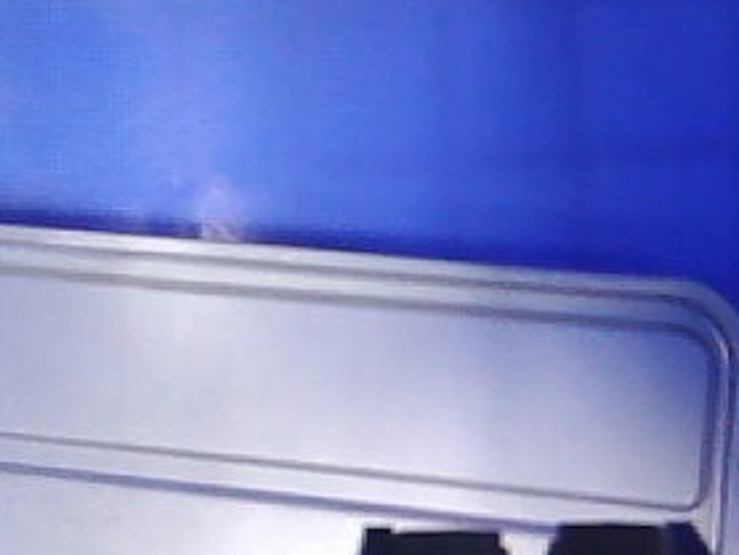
> Do you see a silver tray anywhere?
yes
> For this image, determine the depth of pixel (665,264). In mm, please.
273 millimeters
